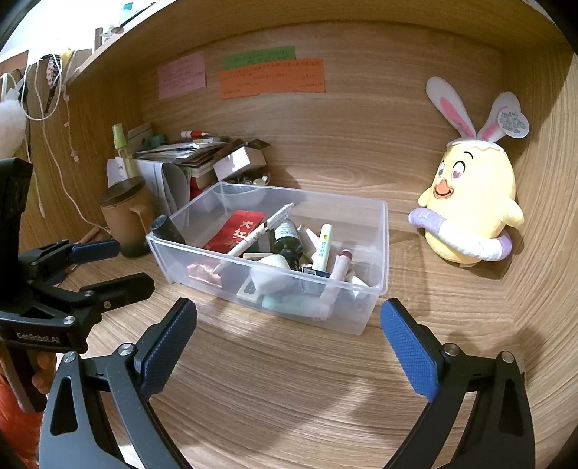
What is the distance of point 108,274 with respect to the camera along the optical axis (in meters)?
0.290

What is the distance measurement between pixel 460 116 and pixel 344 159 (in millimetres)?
220

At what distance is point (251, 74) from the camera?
343mm

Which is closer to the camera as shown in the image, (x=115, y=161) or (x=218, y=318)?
(x=218, y=318)

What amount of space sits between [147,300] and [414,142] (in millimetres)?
469

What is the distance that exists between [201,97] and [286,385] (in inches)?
20.12

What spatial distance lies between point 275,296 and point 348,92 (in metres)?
0.330

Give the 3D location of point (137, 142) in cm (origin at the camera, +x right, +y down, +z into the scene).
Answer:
(-34.3, -21.2, 40.8)

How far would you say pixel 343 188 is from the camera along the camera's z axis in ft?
1.355

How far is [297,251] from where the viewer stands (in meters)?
0.275

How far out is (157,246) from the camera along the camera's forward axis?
236mm

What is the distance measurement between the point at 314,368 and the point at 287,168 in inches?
13.87

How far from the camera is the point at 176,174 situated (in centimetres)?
34.8

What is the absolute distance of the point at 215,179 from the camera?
414 mm

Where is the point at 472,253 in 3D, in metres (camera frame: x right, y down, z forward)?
(0.206, 0.021, 0.195)

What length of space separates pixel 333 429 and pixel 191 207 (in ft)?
1.007

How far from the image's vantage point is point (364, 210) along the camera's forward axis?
0.296m

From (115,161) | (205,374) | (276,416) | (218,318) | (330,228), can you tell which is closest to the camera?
(276,416)

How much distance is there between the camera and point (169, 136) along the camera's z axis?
466mm

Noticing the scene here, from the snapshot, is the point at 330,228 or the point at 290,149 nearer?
the point at 330,228

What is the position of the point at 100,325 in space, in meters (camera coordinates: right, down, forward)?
(-0.250, 0.119, 0.207)

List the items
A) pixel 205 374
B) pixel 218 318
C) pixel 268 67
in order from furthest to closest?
pixel 268 67 → pixel 218 318 → pixel 205 374

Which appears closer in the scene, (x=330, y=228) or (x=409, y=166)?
(x=330, y=228)
